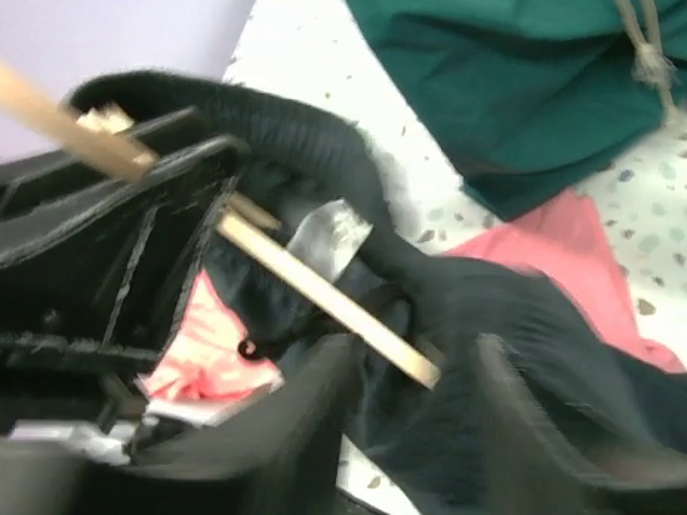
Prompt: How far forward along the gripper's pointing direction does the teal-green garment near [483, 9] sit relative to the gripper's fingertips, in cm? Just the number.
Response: 25

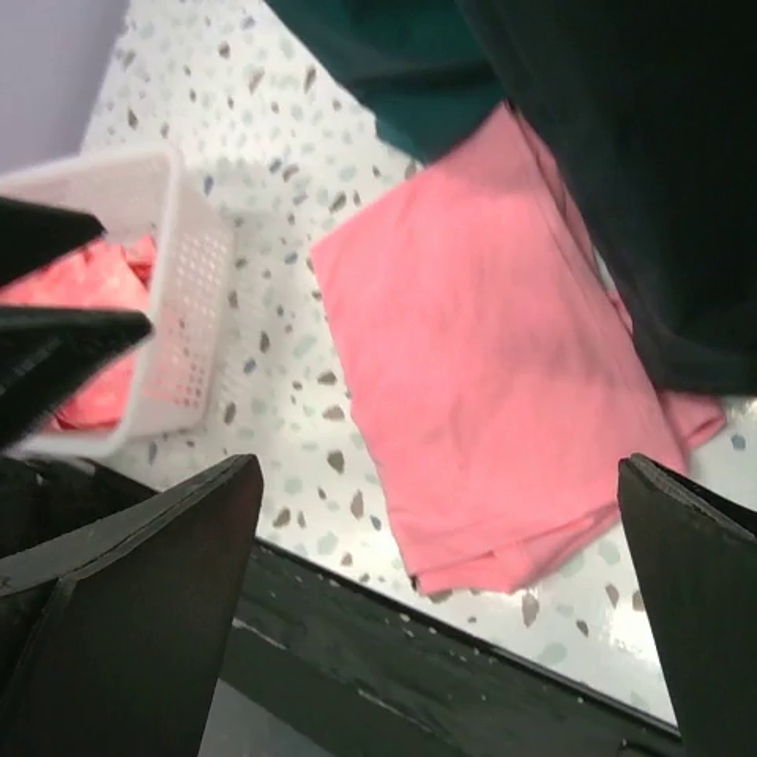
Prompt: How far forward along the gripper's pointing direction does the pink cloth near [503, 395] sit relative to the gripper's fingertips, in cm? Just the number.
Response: 19

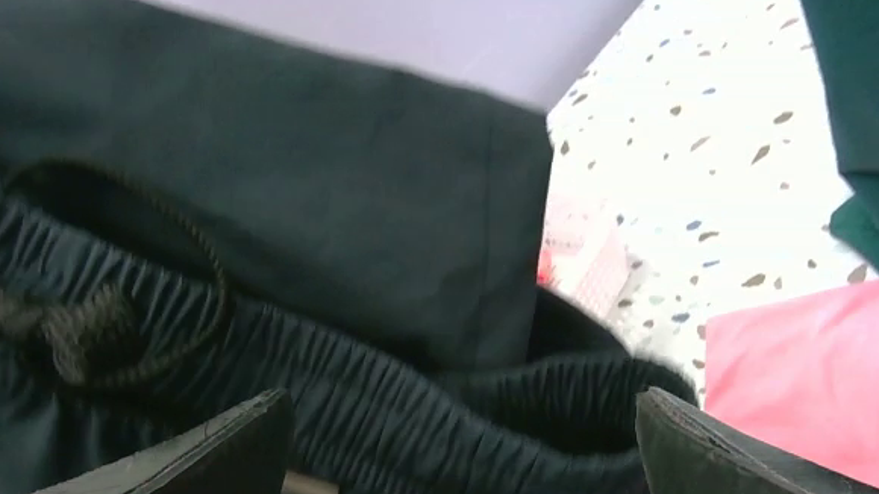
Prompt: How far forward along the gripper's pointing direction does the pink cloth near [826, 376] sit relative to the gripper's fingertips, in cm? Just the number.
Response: 15

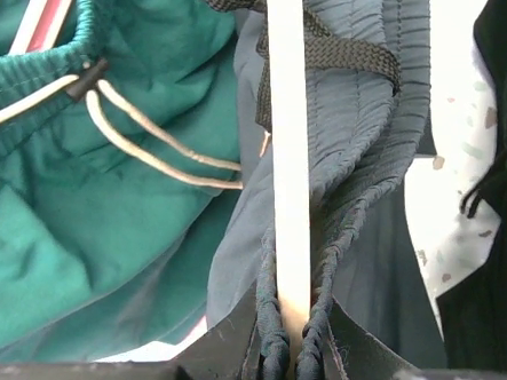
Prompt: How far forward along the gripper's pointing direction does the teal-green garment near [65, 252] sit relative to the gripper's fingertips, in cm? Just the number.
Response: 6

